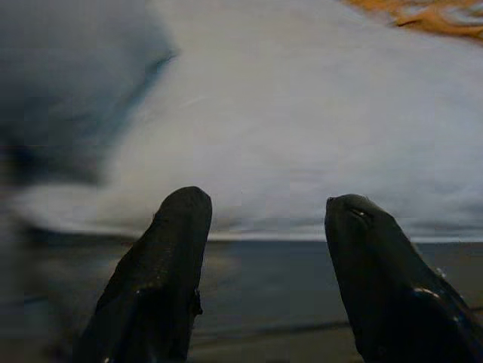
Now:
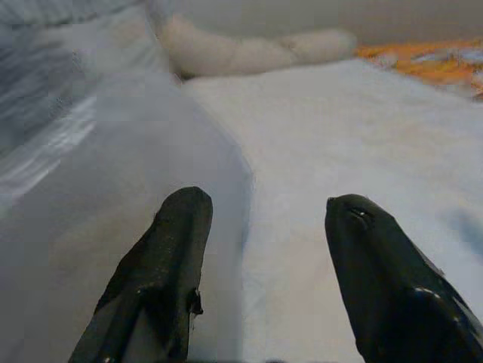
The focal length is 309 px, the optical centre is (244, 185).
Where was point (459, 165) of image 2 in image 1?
[322, 66]
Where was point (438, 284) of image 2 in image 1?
on the gripper
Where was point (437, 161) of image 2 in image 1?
[308, 63]
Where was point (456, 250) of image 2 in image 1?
[275, 105]
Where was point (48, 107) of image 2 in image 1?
out of view
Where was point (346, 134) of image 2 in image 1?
[251, 40]
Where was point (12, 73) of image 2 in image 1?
out of view
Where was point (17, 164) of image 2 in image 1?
out of view
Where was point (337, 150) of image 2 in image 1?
[236, 49]
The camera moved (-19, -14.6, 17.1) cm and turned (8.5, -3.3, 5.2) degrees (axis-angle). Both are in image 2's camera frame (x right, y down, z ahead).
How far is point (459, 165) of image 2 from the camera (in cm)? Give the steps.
Match in image 1: (322, 66)
Lens distortion: small
Without the rotation = (322, 66) rotated by (-8.5, 3.3, -5.2) degrees = (328, 108)
Shift in x = 328 - 459 = -131 px
Pixels from centre = 328 - 244 = 84 px
Depth = (focal length × move right - pixels from centre × move ahead) / shift = (309 × (-19) - 84 × 17.1) / (-131) = (-5871 - 1436.4) / (-131) = -7307.4 / (-131) = 55.8 cm
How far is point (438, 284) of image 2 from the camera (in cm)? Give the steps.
Match in image 1: it moves with the camera, so can't triangulate
Depth by eye ≈ 6.2 cm
